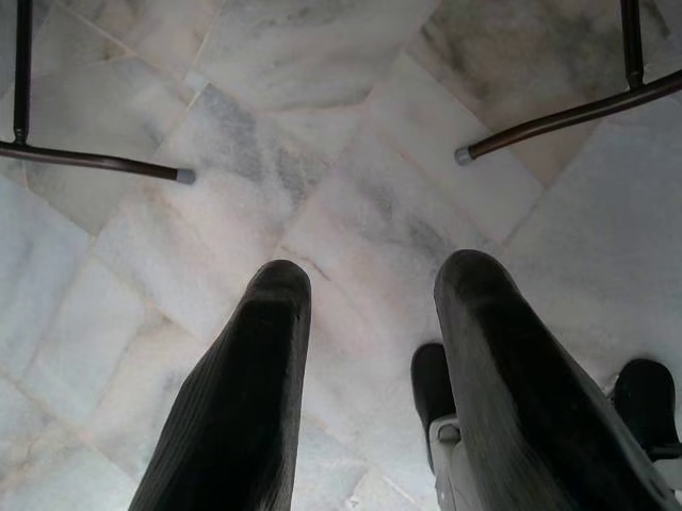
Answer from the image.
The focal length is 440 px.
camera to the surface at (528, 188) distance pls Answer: 26.3 inches
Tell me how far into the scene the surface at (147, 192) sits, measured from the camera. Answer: 30.0 inches
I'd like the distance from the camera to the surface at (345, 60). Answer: 28.6 inches
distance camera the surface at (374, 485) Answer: 26.1 inches
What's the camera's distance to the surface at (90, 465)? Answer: 28.9 inches
